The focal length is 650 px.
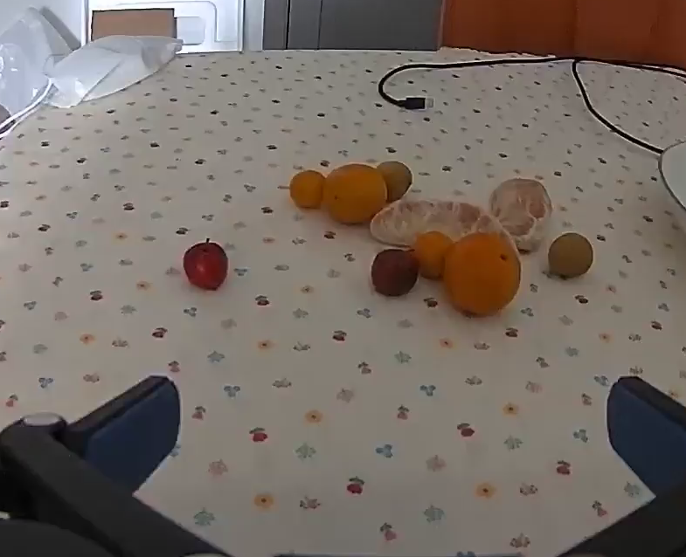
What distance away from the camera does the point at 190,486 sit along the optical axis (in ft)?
0.82

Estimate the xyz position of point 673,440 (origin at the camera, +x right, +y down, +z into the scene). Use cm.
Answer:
(6.0, 3.1, 10.6)

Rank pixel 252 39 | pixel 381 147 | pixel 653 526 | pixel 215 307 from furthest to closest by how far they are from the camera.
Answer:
1. pixel 252 39
2. pixel 381 147
3. pixel 215 307
4. pixel 653 526

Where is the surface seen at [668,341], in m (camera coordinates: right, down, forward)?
(0.182, 0.038, 0.333)

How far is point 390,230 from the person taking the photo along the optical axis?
1.269 ft

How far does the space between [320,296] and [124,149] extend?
21.7 cm

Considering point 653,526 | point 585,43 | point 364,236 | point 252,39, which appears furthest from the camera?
point 252,39

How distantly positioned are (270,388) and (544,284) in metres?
0.17

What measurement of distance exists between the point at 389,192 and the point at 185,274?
14.4 cm

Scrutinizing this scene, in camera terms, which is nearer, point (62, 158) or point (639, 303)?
point (639, 303)

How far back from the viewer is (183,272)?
0.36 meters

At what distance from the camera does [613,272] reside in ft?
1.25

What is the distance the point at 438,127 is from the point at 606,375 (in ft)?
0.94

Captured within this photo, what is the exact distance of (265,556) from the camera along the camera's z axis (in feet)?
0.74

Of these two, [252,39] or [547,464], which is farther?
[252,39]

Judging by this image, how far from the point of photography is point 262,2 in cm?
175.7

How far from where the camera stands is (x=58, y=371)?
0.947 ft

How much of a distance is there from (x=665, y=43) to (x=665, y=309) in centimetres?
74.0

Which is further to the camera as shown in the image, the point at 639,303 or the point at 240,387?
the point at 639,303

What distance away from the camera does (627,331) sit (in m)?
0.34

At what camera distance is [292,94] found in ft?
1.85

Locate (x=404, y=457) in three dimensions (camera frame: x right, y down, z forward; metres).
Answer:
(0.025, 0.076, 0.269)

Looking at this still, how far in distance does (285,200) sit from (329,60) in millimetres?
284
